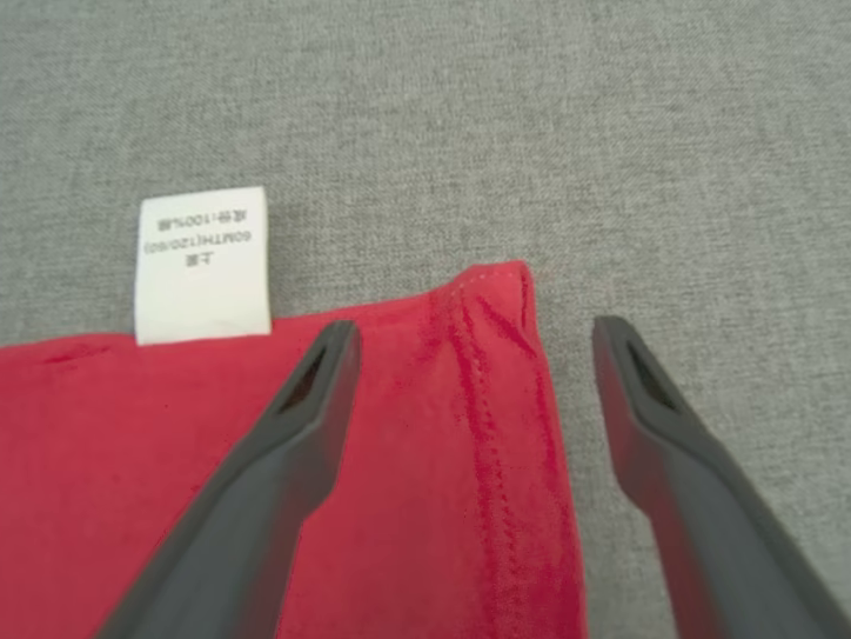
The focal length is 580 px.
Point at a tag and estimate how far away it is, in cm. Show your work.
Pixel: (200, 258)
Edges: (197, 193), (203, 338)
Span in the image = sqrt((203 - 197)**2 + (338 - 193)**2) = 145 px
True span ~ 3.1 cm
Distance = focal length * true span / span in the image = 580 * 3.1 / 145 = 12.4 cm
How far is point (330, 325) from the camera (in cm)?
10.5
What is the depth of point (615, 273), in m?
0.133
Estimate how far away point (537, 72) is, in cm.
15.4
